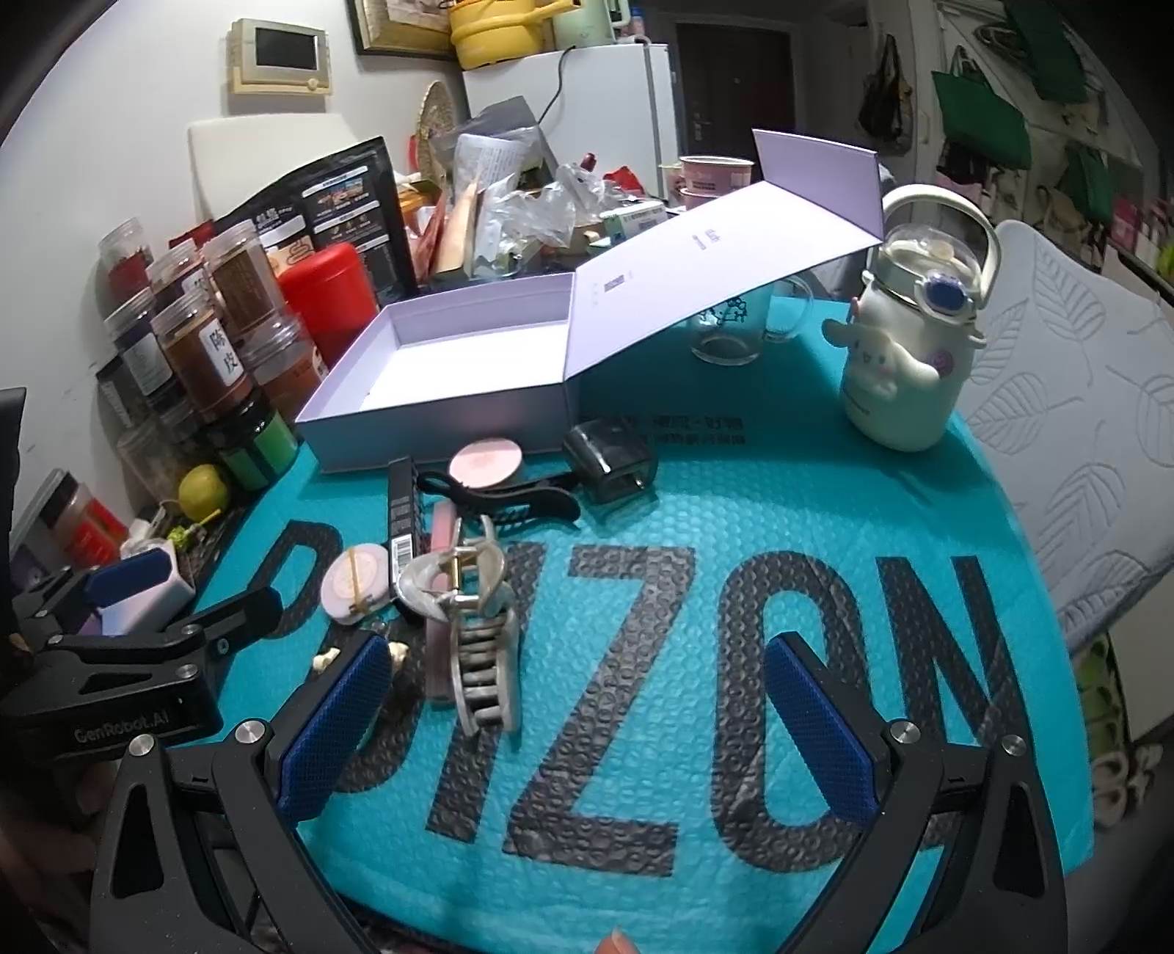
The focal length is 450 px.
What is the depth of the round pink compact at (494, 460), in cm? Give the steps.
Physical size: about 4.9 cm
Opposite edges: (450, 475), (521, 452)
Size in the image = sqrt((521 - 450)^2 + (475 - 452)^2) = 75 px
Depth = focal length * physical size / size in the image = 450 * 4.9 / 75 = 29.4 cm
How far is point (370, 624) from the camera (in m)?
0.241
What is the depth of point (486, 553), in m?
0.200
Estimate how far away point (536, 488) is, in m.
0.269
